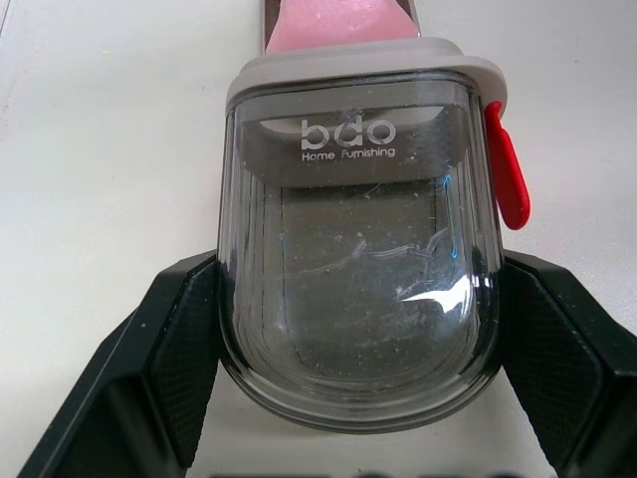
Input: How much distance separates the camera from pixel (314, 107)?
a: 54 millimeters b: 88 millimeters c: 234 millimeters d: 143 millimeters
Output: b
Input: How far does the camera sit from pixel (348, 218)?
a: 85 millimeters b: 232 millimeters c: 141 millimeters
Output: a
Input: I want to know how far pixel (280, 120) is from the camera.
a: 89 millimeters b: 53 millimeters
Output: a
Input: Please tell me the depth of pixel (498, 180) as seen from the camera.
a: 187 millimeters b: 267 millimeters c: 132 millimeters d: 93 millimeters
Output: d
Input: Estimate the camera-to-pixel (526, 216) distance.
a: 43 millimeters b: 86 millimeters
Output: b
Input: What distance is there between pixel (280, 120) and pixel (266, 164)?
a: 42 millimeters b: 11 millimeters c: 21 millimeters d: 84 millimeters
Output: b
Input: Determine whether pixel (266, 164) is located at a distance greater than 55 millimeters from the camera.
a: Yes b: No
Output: a
